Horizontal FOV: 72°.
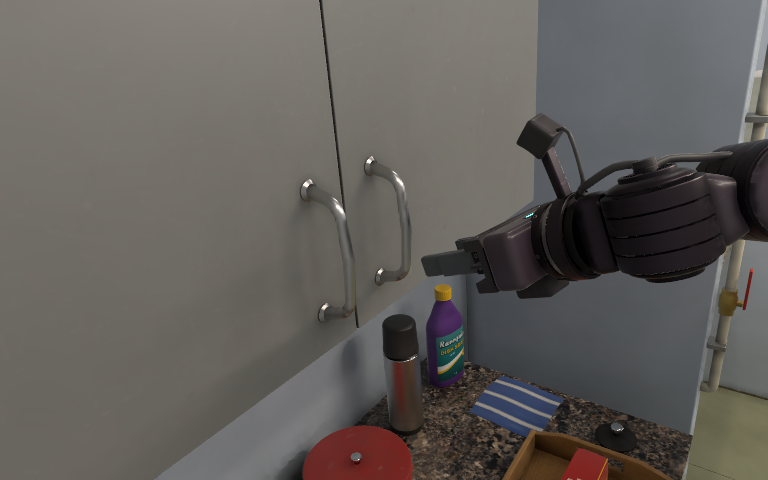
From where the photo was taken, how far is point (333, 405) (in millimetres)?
1117

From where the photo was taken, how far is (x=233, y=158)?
1.354ft

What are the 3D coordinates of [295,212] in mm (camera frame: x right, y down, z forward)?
(-80, -25, 476)

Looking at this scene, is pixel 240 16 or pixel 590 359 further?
pixel 590 359

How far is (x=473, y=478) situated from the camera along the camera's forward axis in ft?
3.339

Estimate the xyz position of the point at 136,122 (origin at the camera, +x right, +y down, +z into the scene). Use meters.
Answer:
(-0.163, -0.077, 0.347)

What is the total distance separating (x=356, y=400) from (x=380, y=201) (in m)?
0.729

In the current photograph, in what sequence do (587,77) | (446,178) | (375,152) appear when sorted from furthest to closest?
(587,77), (446,178), (375,152)

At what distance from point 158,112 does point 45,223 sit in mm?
101

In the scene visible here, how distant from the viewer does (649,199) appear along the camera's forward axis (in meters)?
0.338

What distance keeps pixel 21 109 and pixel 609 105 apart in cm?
110.7

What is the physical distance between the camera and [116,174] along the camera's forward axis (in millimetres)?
342

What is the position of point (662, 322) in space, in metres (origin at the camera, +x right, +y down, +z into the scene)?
(0.647, 0.192, 1.226)

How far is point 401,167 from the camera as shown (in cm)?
59.8

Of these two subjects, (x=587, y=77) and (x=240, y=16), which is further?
(x=587, y=77)

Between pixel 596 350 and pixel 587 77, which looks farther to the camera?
pixel 596 350

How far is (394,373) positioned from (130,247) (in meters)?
0.794

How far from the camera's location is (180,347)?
1.318ft

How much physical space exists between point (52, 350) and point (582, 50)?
1124 mm

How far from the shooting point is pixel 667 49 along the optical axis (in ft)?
3.399

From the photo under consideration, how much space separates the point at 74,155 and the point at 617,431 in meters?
1.083

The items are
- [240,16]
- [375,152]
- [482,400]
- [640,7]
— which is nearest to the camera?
[240,16]

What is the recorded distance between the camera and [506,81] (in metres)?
0.779
